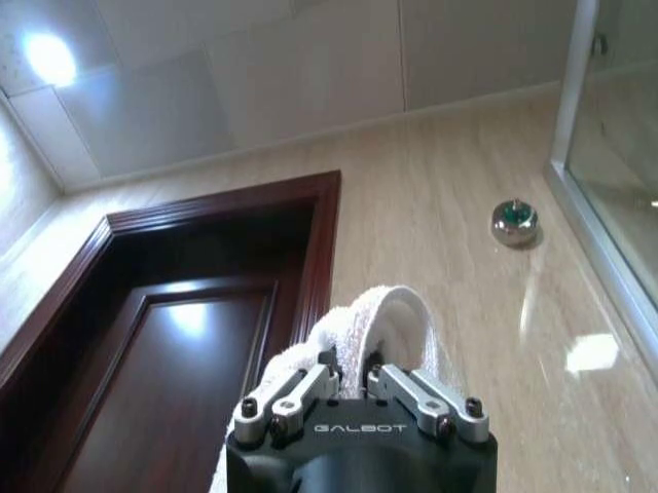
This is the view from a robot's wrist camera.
Q1. Estimate the camera's range to point x=373, y=21. Round it. Say it as you would aloud.
A1. thirty-eight inches

Q2. Can you tell me which is farther away, point x=49, y=433 or point x=600, y=457?
A2. point x=49, y=433

Q3. If I'm looking through this camera, how far away is point x=387, y=394? Round it. Say it as you would aloud.
A3. six inches

Q4. what depth is point x=602, y=333 at
Round it. Say it as you would aloud.
A4. twenty-one inches

Q5. What's the distance from my viewpoint to point x=638, y=61? Round it. Say it as you would aloud.
A5. twenty-one inches

Q6. Guess how far point x=177, y=467 is from the lens. Round it. Say it as you would aloud.
A6. twenty-seven inches

